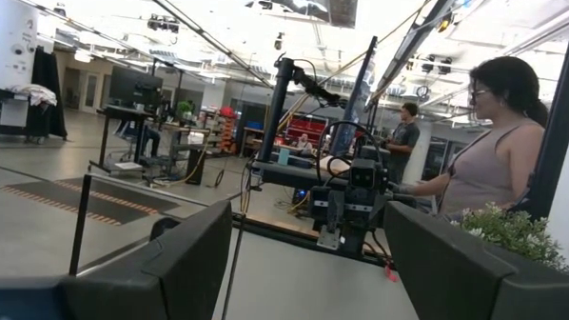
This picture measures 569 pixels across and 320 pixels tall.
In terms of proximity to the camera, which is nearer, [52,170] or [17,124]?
[52,170]

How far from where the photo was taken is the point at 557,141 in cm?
59.6

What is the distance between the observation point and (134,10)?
4.043m

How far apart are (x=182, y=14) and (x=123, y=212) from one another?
2.848 metres

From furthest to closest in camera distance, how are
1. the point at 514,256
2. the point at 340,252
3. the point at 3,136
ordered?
the point at 3,136 > the point at 340,252 > the point at 514,256

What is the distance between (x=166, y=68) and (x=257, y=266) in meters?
4.384

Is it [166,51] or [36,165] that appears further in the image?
[166,51]

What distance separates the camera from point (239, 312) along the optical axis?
1.300 ft

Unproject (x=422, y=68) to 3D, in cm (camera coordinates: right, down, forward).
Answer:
(176.7, -117.2, 393.6)

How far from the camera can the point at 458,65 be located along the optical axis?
12.592 feet

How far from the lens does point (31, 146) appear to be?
3353mm

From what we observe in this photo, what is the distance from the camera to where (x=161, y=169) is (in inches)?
136.77

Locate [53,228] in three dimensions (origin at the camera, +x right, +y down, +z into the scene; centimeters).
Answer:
(-146.6, 43.2, 192.3)

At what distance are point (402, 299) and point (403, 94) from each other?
3952 mm

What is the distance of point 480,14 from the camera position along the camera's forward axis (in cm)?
292.9

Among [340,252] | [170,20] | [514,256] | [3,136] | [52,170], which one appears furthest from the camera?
[170,20]

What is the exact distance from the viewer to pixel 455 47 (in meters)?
3.757

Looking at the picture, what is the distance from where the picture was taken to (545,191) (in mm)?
621

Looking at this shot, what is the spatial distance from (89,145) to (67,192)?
1.612m

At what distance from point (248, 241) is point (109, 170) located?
297.8 centimetres

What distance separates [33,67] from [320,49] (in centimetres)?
351.2

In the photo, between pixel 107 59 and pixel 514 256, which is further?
pixel 107 59

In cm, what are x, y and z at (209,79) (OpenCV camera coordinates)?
(-106.5, -114.5, 438.0)
